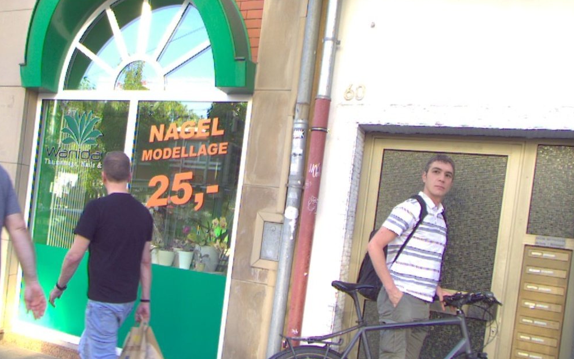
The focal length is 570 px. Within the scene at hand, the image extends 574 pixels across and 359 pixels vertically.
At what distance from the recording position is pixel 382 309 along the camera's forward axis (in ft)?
12.5

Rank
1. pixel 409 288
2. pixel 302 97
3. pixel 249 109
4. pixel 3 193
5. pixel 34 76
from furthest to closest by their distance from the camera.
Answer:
pixel 34 76 > pixel 249 109 > pixel 302 97 > pixel 409 288 > pixel 3 193

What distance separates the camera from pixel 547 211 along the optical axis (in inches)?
162

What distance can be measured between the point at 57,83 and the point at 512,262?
4.17 metres

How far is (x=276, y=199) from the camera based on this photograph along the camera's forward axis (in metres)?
4.44

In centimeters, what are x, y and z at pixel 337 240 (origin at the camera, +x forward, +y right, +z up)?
(432, 36, -44)

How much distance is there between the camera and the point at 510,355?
4060 mm

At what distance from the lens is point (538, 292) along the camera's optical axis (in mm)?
4096

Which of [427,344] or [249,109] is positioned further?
[249,109]

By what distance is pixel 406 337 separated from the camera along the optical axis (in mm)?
3668

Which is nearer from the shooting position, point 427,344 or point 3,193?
point 3,193

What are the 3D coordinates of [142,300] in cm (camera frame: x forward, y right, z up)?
(344, -90, -72)

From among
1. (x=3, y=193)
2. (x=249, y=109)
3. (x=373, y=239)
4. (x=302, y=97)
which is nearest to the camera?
(x=3, y=193)

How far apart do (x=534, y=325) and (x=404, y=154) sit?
143 cm

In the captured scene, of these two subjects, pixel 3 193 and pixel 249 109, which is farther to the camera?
pixel 249 109

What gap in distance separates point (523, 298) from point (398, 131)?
1.40 meters

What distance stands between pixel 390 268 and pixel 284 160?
3.82 feet

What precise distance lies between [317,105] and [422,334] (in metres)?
1.78

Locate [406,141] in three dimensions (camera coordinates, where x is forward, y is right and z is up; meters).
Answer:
(4.51, 0.87, 0.26)

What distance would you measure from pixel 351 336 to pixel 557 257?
4.74 ft

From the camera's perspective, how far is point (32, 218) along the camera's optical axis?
2.63m

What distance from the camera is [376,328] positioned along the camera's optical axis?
11.8 feet

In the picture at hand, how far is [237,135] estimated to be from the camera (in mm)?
10875
